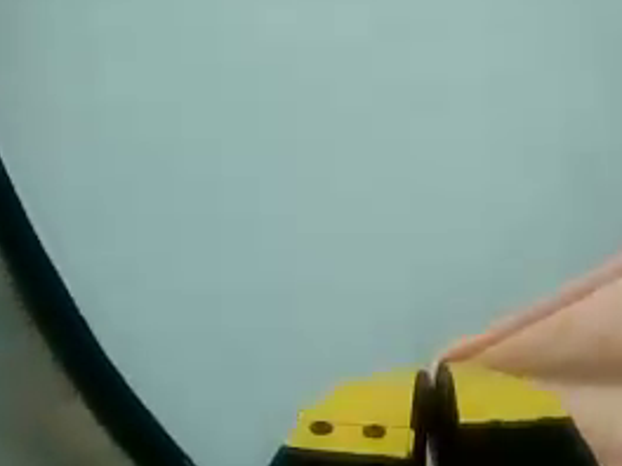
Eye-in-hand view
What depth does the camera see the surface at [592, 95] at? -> About 58.2 cm.
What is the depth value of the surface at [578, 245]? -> About 60.4 cm.
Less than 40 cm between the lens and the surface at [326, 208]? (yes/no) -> No.
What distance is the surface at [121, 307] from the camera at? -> About 70.5 cm.
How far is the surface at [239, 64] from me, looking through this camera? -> About 65.8 cm.
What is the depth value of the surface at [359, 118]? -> About 63.7 cm.
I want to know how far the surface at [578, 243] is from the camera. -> About 60.4 cm.
